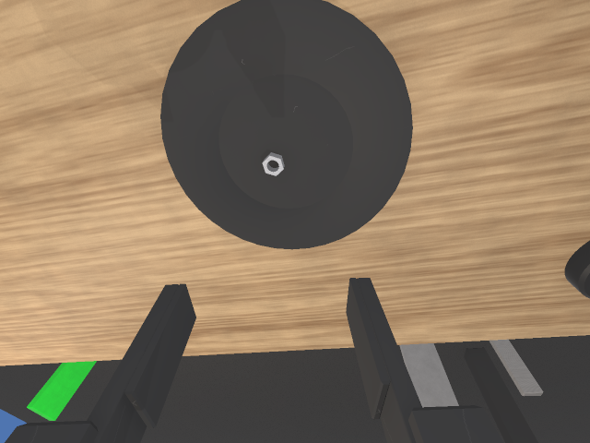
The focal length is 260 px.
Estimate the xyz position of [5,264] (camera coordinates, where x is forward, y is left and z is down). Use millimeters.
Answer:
(325, 366, 54)

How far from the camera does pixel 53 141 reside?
0.229 m

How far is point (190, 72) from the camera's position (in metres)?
0.180

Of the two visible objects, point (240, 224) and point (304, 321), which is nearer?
point (240, 224)

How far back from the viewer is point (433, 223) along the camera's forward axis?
0.824 ft

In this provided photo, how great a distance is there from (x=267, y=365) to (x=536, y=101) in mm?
2495

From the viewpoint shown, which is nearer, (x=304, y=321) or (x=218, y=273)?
(x=218, y=273)

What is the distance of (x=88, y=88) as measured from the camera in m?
0.202

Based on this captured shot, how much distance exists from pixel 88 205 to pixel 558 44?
0.411 metres

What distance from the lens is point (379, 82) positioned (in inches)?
6.96

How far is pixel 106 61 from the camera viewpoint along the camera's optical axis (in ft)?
0.627

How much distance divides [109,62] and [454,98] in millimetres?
258

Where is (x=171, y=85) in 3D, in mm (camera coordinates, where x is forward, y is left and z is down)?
(185, 89, -98)

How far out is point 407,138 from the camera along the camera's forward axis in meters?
0.195

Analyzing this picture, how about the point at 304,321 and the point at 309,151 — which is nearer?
the point at 309,151

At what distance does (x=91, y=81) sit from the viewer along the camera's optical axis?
0.655 ft

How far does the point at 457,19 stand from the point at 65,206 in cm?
37.7

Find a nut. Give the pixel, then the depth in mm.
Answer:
[269, 168], 221 mm

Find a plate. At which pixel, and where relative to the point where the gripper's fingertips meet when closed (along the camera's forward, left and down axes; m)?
[292,110], offset (0.095, -0.008, -0.116)
